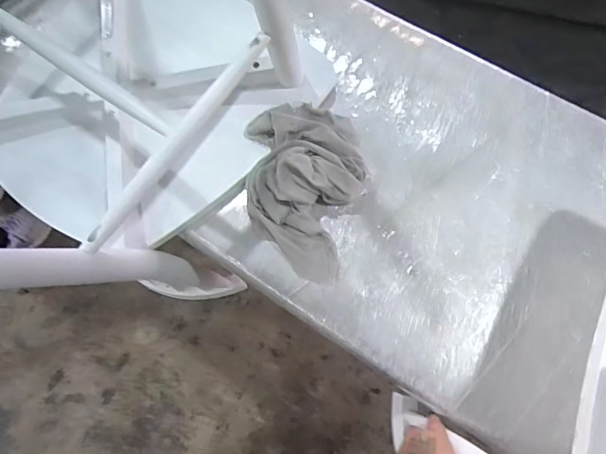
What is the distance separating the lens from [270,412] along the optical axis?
4.032 feet

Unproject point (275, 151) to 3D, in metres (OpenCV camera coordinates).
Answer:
(-0.038, -0.107, 0.706)

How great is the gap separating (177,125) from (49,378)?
1019mm

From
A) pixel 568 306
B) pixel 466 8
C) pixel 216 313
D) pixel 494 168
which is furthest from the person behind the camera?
pixel 466 8

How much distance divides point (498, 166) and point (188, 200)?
452 millimetres

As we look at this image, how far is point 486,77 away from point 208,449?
3.528 feet

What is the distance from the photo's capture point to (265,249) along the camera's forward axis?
69.3cm

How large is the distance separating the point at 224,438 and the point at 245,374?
171mm

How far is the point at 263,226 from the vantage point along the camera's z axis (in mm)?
690

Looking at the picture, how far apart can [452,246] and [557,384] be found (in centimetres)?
21.7

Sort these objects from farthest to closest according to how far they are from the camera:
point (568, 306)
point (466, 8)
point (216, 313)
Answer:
point (466, 8) → point (216, 313) → point (568, 306)

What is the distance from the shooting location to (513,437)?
1.934 ft

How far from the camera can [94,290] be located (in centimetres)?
136.8

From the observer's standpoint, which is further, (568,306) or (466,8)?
(466,8)

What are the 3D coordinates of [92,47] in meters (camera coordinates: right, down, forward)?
(-0.325, -0.278, 0.790)

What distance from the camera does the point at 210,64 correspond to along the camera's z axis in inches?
30.26

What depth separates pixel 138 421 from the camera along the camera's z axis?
1.321 m

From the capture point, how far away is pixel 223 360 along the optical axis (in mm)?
1329

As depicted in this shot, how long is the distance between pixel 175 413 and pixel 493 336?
37.72 inches

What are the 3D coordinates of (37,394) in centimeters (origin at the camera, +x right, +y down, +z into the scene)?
(-66.9, 42.5, 130.4)

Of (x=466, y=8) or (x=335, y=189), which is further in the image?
(x=466, y=8)

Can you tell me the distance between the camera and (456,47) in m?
0.823

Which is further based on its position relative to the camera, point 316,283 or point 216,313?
point 216,313
